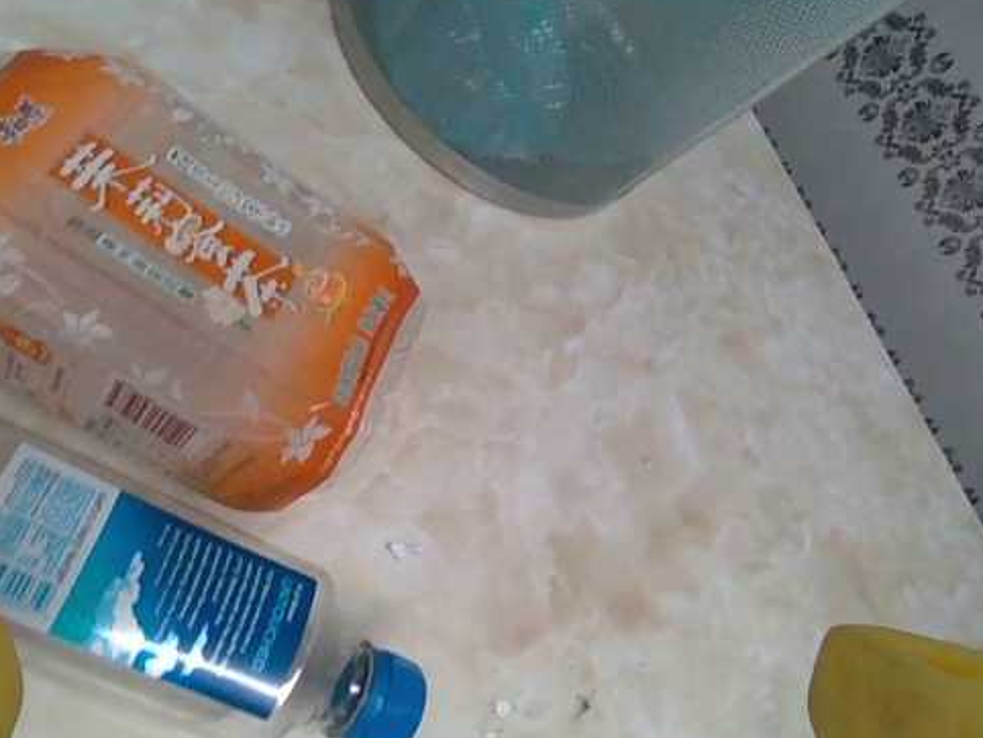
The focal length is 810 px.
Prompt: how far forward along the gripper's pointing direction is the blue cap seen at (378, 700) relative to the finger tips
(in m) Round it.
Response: ~0.11 meters.

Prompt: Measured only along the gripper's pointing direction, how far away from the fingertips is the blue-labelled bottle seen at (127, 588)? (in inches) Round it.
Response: ~4 inches.

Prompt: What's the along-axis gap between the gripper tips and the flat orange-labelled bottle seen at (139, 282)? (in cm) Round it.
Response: ~14 centimeters.

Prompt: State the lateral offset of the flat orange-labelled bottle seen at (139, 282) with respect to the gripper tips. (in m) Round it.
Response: Left: 0.08 meters.

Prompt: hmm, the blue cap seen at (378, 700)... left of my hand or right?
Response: Left.

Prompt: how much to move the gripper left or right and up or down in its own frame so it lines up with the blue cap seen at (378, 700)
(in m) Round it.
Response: Left: 0.01 meters; down: 0.13 meters.

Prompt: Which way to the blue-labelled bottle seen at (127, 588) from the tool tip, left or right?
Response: Left.

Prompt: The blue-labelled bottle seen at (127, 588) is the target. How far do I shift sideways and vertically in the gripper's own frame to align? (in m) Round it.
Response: Left: 0.07 meters; down: 0.07 meters.

